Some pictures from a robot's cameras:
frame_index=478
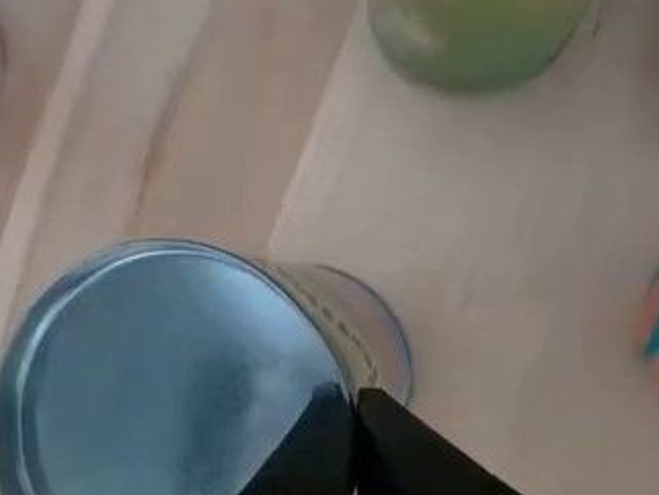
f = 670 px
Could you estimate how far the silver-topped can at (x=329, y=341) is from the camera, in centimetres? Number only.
11.7

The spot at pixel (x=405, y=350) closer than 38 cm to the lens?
yes

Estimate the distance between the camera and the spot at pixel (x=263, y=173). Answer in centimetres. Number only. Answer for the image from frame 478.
22.7

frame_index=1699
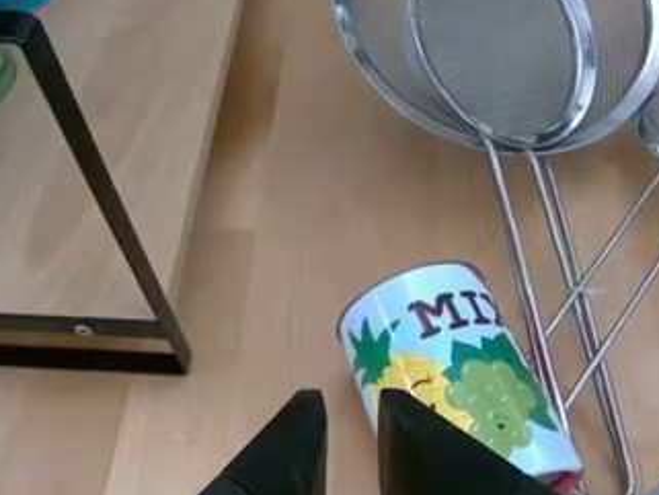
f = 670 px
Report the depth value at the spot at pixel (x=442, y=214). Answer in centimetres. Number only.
35.0

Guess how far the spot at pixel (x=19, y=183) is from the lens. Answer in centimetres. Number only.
31.0

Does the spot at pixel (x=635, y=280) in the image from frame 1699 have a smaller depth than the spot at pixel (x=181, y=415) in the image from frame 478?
no

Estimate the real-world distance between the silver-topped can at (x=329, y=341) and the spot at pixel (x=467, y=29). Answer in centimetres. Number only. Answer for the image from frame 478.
9.6

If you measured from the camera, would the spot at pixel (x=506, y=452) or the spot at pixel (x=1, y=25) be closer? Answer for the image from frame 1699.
spot at pixel (x=1, y=25)

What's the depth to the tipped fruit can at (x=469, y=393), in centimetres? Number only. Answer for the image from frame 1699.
22.1

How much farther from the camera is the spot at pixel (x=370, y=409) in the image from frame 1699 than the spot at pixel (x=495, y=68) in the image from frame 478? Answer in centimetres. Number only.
4.3

